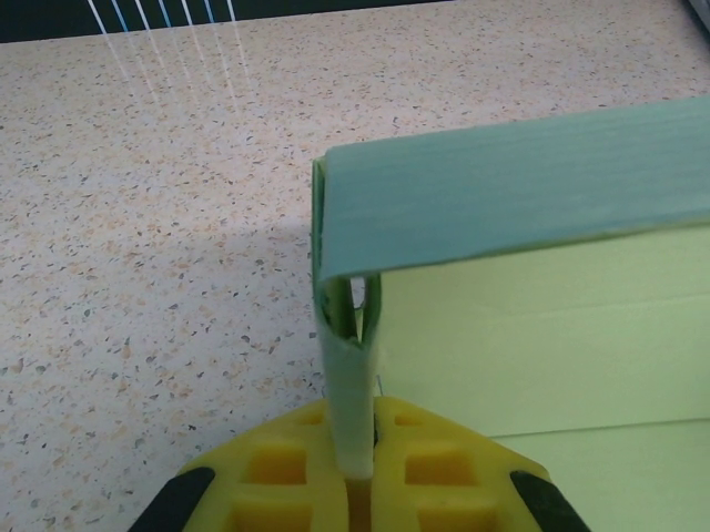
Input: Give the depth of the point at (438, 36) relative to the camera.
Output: About 0.327 m from the camera.
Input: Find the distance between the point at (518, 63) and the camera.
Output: 0.292 m.
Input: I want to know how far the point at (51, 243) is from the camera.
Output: I'd say 0.204 m.
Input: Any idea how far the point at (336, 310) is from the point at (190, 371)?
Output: About 0.121 m.
